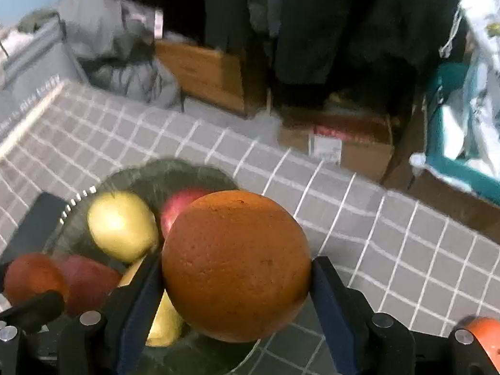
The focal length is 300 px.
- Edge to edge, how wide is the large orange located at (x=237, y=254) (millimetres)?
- 55 millimetres
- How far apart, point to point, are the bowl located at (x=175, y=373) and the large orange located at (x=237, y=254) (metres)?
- 0.209 metres
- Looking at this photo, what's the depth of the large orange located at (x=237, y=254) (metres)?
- 0.098 metres
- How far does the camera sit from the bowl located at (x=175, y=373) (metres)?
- 0.232 metres
